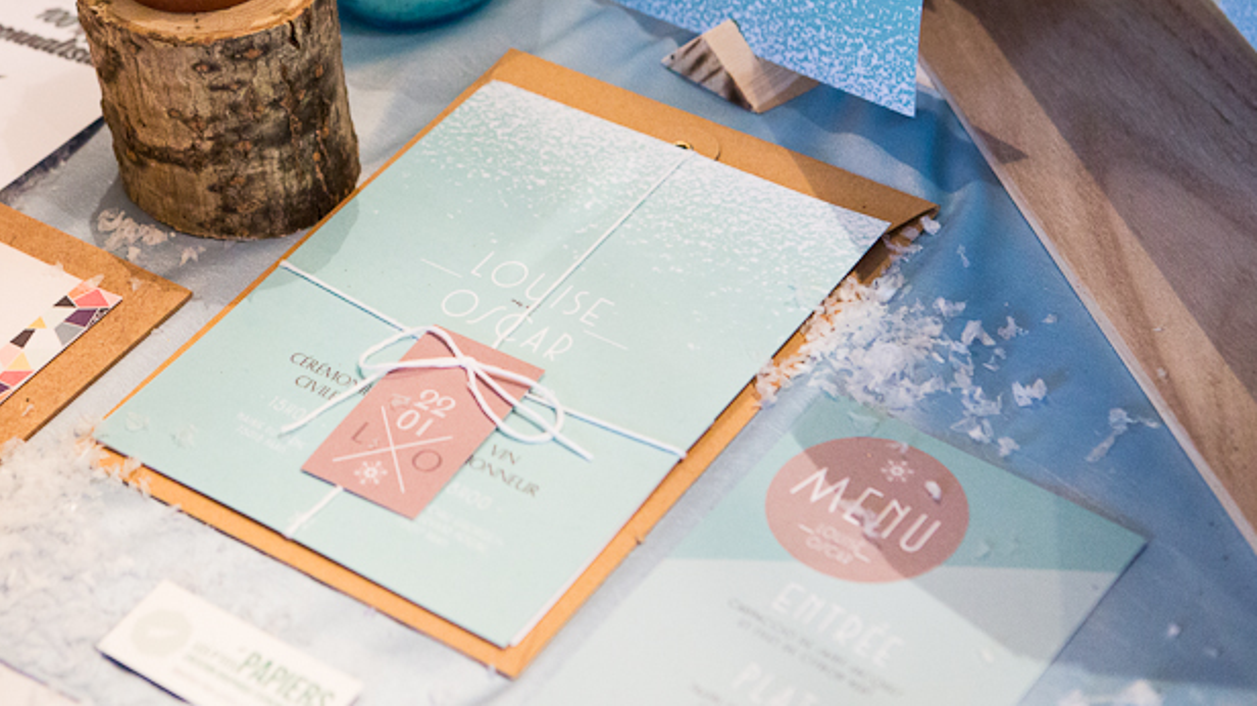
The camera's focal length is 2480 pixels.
<question>what is distance of the folded paper card seen at x=527, y=288 to the camera</question>
<answer>It's roughly 74.1 centimeters from the lens.</answer>
<question>I'd like the distance from the camera to the spot at pixel x=578, y=476.</question>
<answer>Close to 69.2 centimeters.</answer>
<question>What's the distance between the folded paper card seen at x=527, y=288 and the spot at pixel x=1147, y=517?</question>
<answer>Best guess: 18.6 centimeters.</answer>
<question>What is the depth value of the spot at pixel x=296, y=513?</question>
<answer>The camera is 68.9 centimeters from the spot at pixel x=296, y=513.</answer>
<question>Under 140 centimeters from the camera, the spot at pixel x=713, y=370?</question>
<answer>Yep.</answer>
<question>Need depth of the spot at pixel x=1147, y=517 from the camera.</question>
<answer>Roughly 67.4 centimeters from the viewpoint.</answer>
